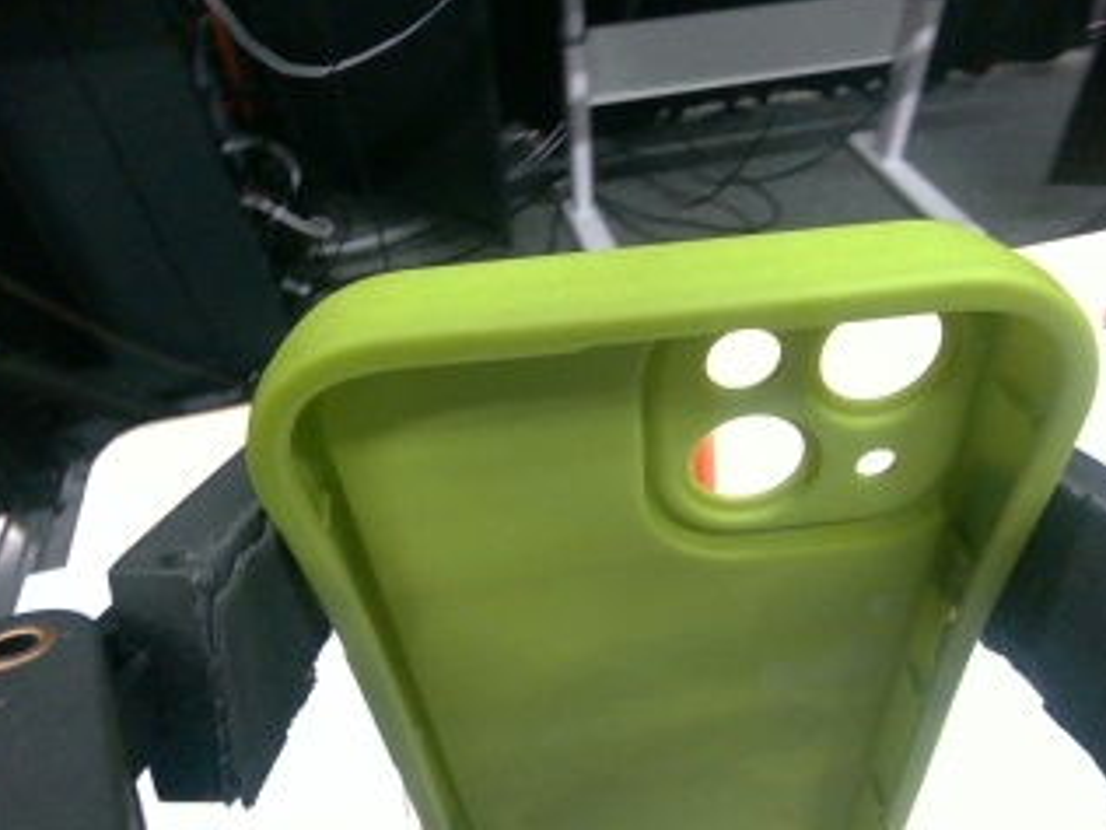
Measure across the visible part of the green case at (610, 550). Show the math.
Physical span ≈ 6.8 cm
Edge pixels: (309, 578), (1038, 511)
Apparent span = √((1038 − 309)² + (578 − 511)²) = 732 px
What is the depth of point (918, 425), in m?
0.07
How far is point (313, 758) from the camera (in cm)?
25.7
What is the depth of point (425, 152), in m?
1.36
